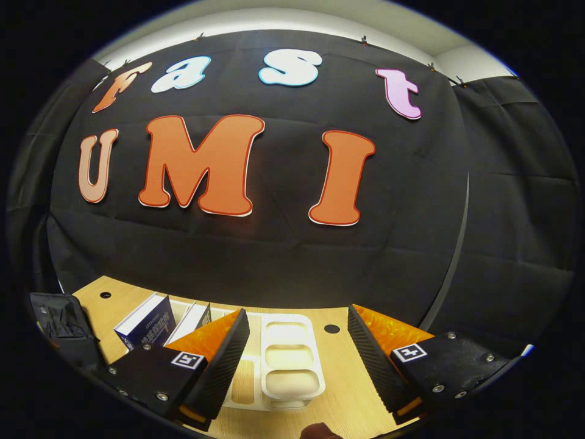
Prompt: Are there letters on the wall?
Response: Yes, there are colourful letters on the dark backdrop.

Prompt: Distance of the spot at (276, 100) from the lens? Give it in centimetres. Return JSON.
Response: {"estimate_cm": 46.7}

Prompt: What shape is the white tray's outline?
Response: A rounded rectangle.

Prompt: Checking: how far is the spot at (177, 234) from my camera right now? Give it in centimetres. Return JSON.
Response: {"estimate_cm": 53.8}

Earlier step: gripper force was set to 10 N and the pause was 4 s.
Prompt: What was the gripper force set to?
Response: The gripper force was set to 10 N.

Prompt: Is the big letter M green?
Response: No, it's orange.

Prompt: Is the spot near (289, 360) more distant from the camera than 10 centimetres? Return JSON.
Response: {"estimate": true}

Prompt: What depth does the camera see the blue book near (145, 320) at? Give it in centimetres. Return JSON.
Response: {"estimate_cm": 20.7}

